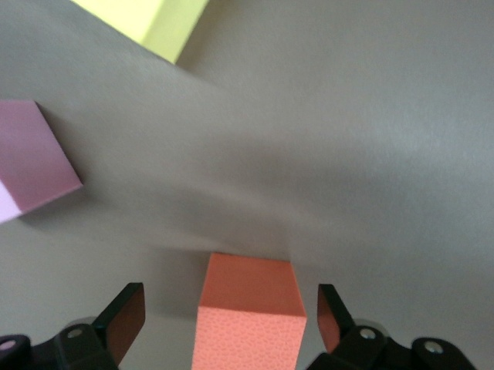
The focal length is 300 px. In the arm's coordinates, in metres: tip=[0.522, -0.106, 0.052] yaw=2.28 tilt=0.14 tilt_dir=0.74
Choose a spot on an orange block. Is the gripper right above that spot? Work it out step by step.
Orange block: pixel (249, 307)
Spot straight below the gripper: (232, 286)
Offset right in the picture: about 0.010 m
Offset up in the picture: about -0.006 m
Picture right, in the arm's axes = (cos(yaw), sin(yaw)) = (cos(2.28), sin(2.28)) = (-0.651, 0.759)
Picture up, in the arm's axes = (-sin(yaw), cos(yaw)) = (-0.759, -0.651)
Move = offset right * picture right + offset up * picture up = 0.010 * (-0.651, 0.759) + (-0.006) * (-0.759, -0.651) = (-0.002, 0.011) m
Goal = tip + move = (0.522, -0.106) + (-0.002, 0.011) = (0.520, -0.095) m
Length of the move = sqrt((-0.002)^2 + 0.011^2) = 0.011 m
Lined up (within 0.02 m)? 0.011 < 0.02, so yes
